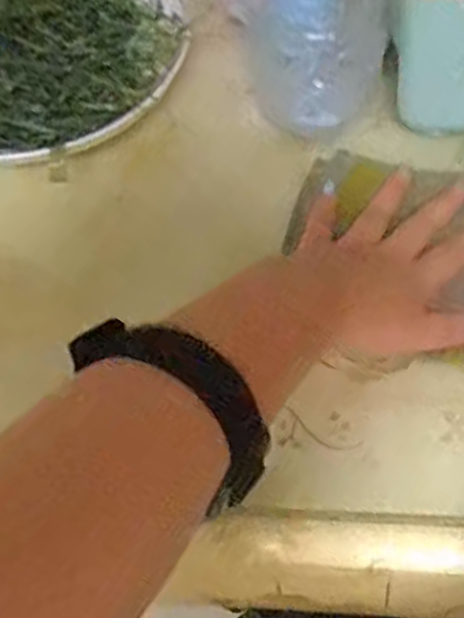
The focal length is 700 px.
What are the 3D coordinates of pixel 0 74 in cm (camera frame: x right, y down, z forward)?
(-13.6, -13.9, 47.3)

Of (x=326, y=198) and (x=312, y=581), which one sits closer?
(x=312, y=581)

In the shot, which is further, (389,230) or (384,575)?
(389,230)

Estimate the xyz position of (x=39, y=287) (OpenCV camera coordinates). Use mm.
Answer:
(-109, -10, 439)

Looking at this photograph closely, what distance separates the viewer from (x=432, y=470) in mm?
343

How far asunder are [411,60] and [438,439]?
214mm

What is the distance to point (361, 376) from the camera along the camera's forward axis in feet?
1.218

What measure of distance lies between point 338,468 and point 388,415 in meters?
0.039

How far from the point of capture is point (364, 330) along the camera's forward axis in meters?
0.376

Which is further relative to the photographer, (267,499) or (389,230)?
(389,230)

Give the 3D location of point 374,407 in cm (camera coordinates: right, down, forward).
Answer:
(7.7, 5.3, 36.4)

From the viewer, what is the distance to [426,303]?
37.2 centimetres

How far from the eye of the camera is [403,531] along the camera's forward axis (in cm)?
33.3

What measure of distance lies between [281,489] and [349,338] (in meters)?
0.090

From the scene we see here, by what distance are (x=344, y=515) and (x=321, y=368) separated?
0.080m

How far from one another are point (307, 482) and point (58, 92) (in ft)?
0.926

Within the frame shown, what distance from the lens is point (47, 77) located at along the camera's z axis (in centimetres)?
46.8

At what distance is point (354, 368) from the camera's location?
37.4cm

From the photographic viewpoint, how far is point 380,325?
375mm

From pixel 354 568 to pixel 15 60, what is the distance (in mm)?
365

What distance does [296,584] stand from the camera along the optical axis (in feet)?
1.130
